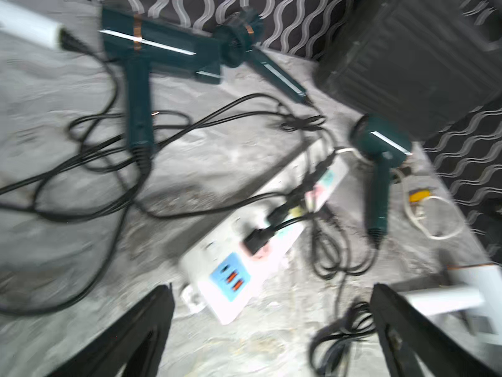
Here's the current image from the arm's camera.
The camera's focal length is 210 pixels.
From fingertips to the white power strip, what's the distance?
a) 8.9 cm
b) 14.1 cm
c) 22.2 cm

b) 14.1 cm

